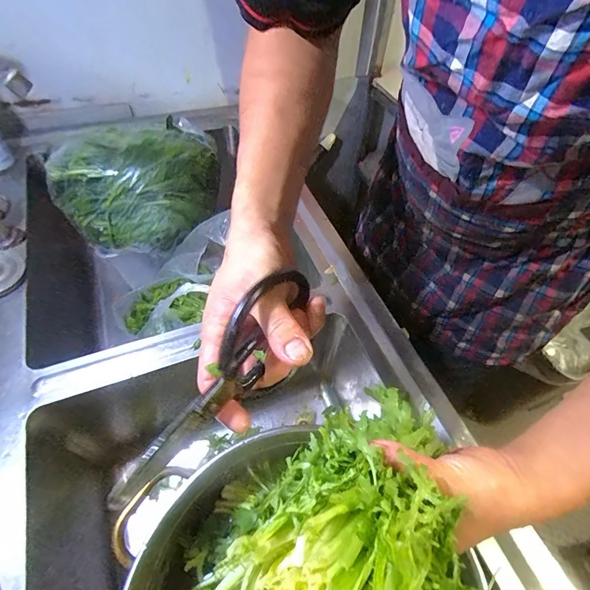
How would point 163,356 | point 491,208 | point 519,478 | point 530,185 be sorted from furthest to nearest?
point 163,356 > point 491,208 > point 530,185 > point 519,478

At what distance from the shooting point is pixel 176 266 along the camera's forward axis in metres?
0.630

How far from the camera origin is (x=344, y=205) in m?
1.150

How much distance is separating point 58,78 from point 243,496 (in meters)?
0.862

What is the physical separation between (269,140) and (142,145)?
1.411 feet

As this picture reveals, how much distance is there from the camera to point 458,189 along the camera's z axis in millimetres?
387

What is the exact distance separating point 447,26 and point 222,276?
0.786 ft

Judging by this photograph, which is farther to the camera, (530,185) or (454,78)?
(530,185)

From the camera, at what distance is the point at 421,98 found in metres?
0.346

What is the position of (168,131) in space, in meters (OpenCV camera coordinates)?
(-0.238, -0.307, 0.717)

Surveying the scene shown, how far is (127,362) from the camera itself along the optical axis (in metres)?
0.467

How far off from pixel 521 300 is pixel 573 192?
0.639ft

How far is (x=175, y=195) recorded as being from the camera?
698mm

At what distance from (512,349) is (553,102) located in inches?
16.85

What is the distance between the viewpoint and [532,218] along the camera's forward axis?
0.382 m

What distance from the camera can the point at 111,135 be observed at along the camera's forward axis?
690 millimetres

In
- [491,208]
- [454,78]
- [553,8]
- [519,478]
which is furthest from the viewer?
[491,208]

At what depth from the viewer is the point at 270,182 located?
34.1 cm

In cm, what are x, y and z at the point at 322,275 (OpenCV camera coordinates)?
(4.7, -3.0, 58.2)

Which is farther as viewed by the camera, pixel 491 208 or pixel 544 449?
pixel 491 208

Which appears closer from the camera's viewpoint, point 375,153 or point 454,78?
point 454,78

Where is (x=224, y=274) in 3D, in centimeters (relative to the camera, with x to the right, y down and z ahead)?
(-5.8, -1.6, 30.5)

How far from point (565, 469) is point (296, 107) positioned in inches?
15.33
